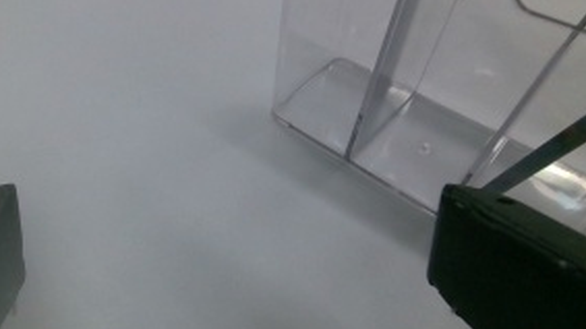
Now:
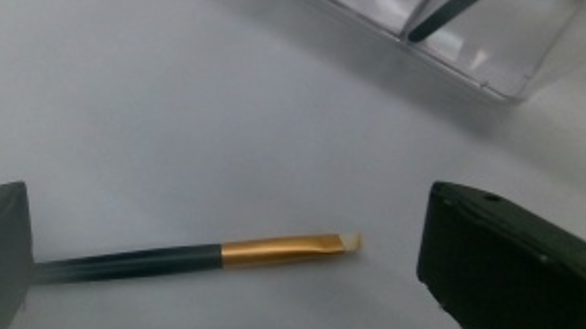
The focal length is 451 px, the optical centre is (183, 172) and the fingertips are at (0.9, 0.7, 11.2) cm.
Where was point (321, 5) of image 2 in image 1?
[368, 182]
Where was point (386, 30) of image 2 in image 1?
[426, 208]
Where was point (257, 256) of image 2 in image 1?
out of view
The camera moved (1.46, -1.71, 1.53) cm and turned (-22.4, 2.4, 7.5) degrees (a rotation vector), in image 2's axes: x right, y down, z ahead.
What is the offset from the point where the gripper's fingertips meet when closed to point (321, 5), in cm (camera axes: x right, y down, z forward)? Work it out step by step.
Same point in image 1: (368, 182)
Lens distortion: small
Without the rotation = (368, 182) rotated by (22.4, -2.4, -7.5) degrees = (348, -26)
Disparity in y = -26 − 5 = -31 px
Pixels from centre = -26 − 172 = -198 px
Depth = (focal length × move down − pixels from centre × move ahead) ÷ disparity = (451 × (-1.71) − (-198) × 1.53) ÷ (-31) = (-771.21 − (-302.94)) ÷ (-31) = -468.27 ÷ (-31) = 15.1 cm
Right of the camera = (x − centre x) × depth ÷ focal length = (321 − 183) × 15.1 ÷ 451 = 4.6 cm
Down from the camera = (y − centre y) × depth ÷ focal length = (5 − 172) × 15.1 ÷ 451 = -5.6 cm
From the fingertips = (right, down, depth) − fingertips = (4.6, -5.6, 15.1) − (0.9, 0.7, 11.2) = (3.7, -6.3, 3.9) cm
Between the fingers? no
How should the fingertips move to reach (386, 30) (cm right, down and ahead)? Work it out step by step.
Same point in image 1: (426, 208)
Lens distortion: small
Without the rotation = (426, 208) rotated by (22.4, -2.4, -7.5) degrees = (407, -5)
Disparity in y = -5 − 30 = -35 px
Pixels from centre = -5 − 172 = -177 px
Depth = (focal length × move down − pixels from centre × move ahead) ÷ disparity = (451 × (-1.71) − (-177) × 1.53) ÷ (-35) = (-771.21 − (-270.81)) ÷ (-35) = -500.4 ÷ (-35) = 14.3 cm
Right of the camera = (x − centre x) × depth ÷ focal length = (386 − 183) × 14.3 ÷ 451 = 6.4 cm
Down from the camera = (y − centre y) × depth ÷ focal length = (30 − 172) × 14.3 ÷ 451 = -4.5 cm
From the fingertips = (right, down, depth) − fingertips = (6.4, -4.5, 14.3) − (0.9, 0.7, 11.2) = (5.5, -5.2, 3.1) cm
Between the fingers? no
